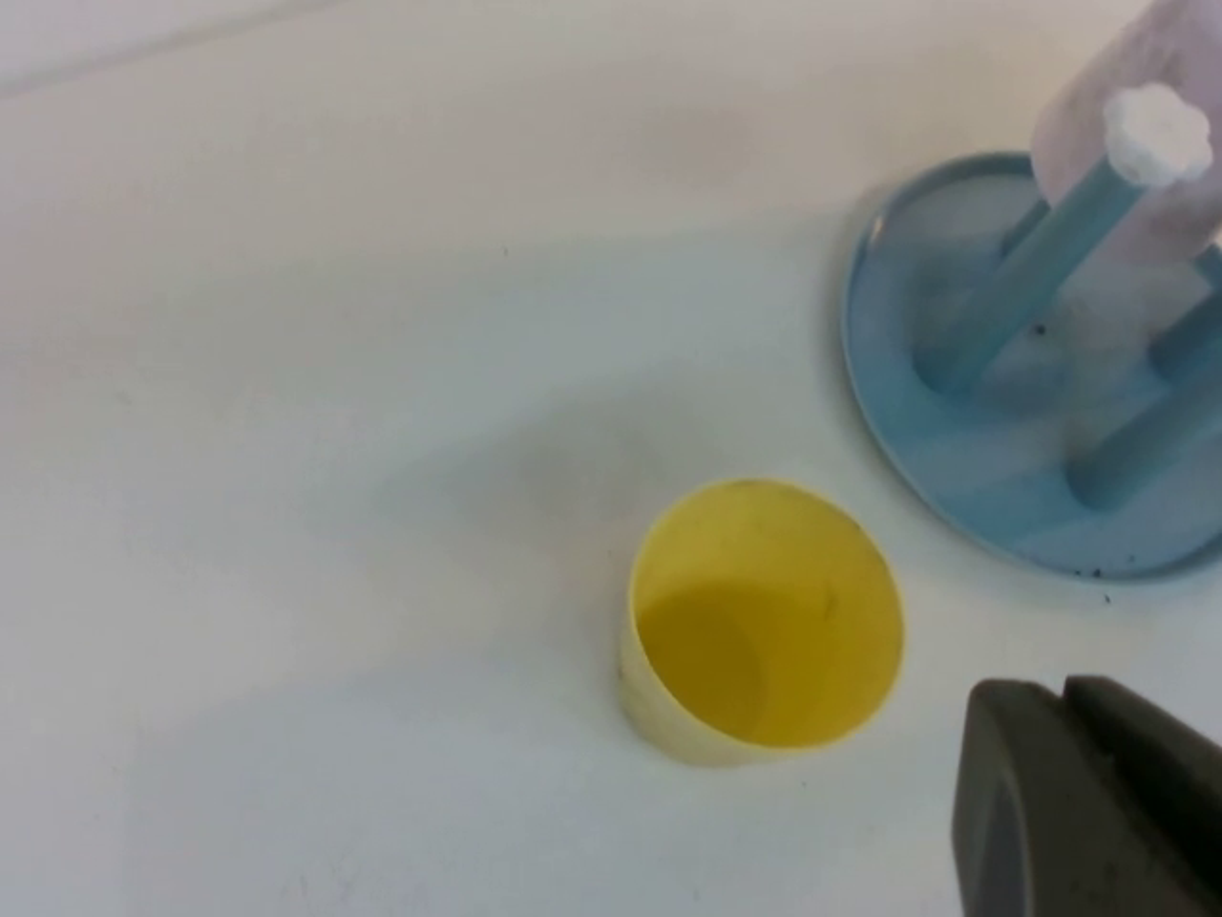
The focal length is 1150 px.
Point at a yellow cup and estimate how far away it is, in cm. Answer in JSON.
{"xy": [760, 644], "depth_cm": 40.0}
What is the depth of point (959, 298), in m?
0.48
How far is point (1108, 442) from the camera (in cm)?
43.2
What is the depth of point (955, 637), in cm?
42.4
